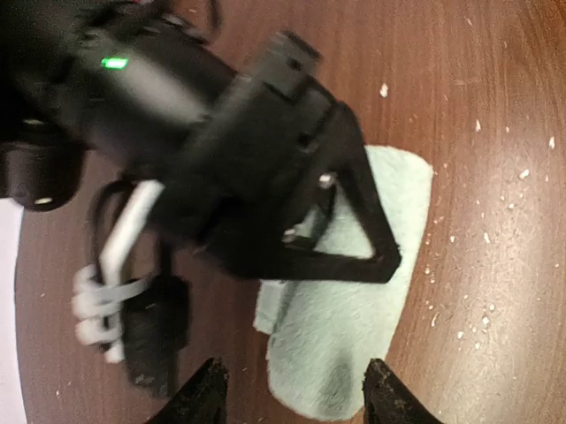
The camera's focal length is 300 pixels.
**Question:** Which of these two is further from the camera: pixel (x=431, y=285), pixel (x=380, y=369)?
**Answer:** My answer is pixel (x=431, y=285).

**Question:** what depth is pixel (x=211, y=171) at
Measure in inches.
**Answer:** Estimated at 2.7 inches.

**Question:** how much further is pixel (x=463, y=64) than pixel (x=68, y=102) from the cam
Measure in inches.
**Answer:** Approximately 3.3 inches.

